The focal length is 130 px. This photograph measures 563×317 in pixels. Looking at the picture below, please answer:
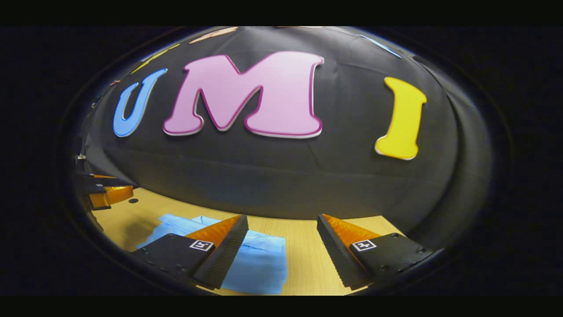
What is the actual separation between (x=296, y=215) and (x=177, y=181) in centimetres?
41.6

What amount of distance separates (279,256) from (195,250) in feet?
0.882

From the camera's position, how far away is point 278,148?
28.1 centimetres

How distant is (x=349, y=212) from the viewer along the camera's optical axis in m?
0.385

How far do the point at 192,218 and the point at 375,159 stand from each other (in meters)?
0.604

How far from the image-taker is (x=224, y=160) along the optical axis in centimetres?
29.6

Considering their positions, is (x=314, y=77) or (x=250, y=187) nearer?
(x=314, y=77)

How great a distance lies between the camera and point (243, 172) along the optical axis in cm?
31.3

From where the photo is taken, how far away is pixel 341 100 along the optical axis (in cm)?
22.3

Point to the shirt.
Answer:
[259,264]

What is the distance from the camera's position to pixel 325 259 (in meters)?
0.238

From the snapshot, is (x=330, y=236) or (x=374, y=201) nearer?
(x=330, y=236)

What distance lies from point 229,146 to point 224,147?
0.042 feet

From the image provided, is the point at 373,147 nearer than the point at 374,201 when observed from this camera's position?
Yes

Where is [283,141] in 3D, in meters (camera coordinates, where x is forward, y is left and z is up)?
(0.273, -0.004, 0.065)

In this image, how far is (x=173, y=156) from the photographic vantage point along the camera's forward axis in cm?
28.5

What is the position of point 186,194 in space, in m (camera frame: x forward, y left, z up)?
(0.365, 0.336, -0.101)

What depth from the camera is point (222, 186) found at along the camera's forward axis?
337 millimetres
